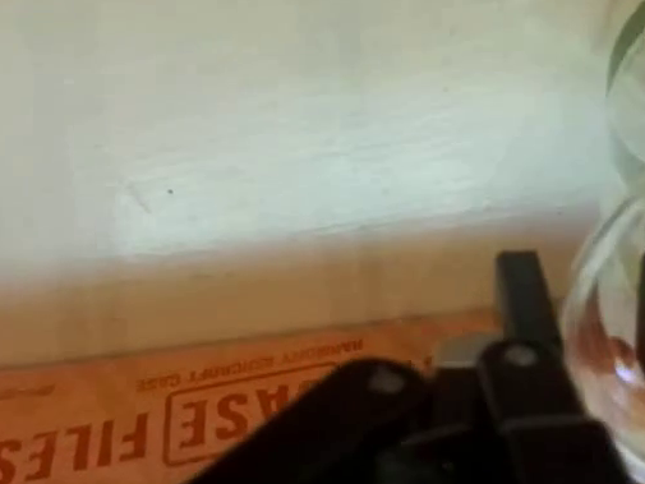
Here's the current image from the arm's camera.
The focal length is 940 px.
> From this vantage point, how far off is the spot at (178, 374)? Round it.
approximately 0.27 m
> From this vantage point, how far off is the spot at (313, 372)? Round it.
approximately 0.26 m
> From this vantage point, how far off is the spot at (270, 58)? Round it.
approximately 0.23 m
